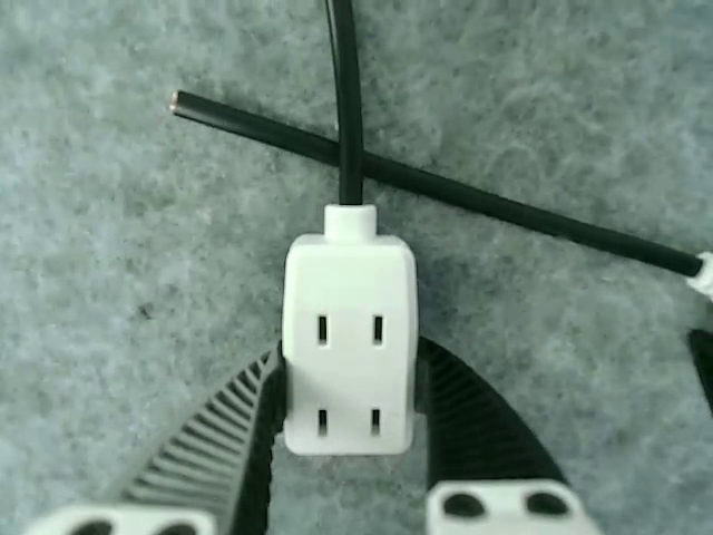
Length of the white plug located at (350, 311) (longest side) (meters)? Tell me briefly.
0.055 m or so.
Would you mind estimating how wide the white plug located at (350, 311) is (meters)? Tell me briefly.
Just about 0.029 m.
